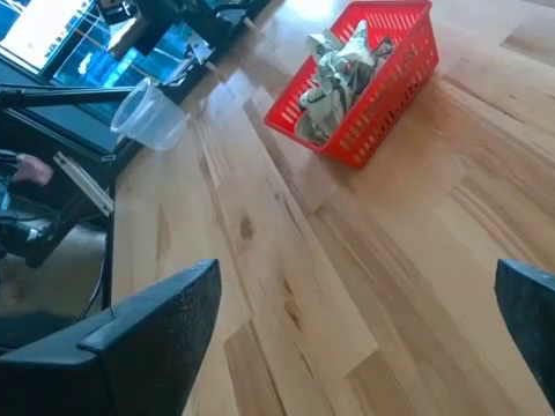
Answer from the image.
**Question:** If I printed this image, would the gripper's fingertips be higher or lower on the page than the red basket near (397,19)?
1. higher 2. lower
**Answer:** 2.

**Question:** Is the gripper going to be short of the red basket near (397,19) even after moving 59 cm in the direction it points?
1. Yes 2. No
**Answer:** 2.

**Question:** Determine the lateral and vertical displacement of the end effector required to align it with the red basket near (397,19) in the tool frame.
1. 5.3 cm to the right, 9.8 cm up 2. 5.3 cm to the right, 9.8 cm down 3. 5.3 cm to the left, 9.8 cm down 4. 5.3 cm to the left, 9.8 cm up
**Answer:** 1.

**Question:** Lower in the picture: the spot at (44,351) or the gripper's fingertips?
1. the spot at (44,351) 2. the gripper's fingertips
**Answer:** 1.

